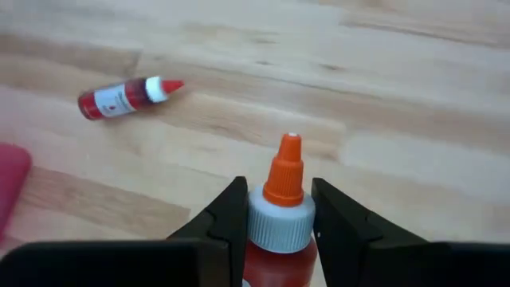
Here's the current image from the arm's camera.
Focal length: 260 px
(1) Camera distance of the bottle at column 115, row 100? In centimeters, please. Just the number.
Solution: 28.0
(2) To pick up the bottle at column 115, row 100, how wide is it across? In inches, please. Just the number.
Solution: 1.3
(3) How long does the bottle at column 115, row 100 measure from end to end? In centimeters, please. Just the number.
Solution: 11.7
